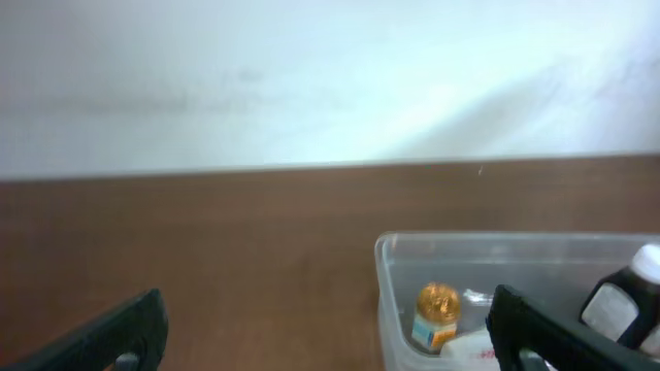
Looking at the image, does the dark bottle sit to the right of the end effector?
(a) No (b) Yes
b
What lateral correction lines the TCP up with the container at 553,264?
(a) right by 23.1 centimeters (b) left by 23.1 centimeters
a
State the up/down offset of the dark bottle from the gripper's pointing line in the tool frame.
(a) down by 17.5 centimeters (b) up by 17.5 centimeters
a
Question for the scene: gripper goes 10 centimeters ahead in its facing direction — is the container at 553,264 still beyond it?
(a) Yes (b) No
a
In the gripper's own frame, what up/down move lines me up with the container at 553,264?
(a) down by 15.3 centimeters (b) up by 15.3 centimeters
a
